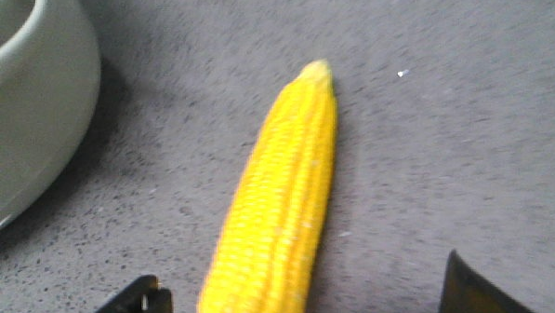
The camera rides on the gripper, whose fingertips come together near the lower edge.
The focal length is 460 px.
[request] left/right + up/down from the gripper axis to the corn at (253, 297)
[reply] Left: 2.2 centimetres and down: 4.7 centimetres
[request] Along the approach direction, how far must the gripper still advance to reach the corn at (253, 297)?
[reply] Approximately 7.1 centimetres
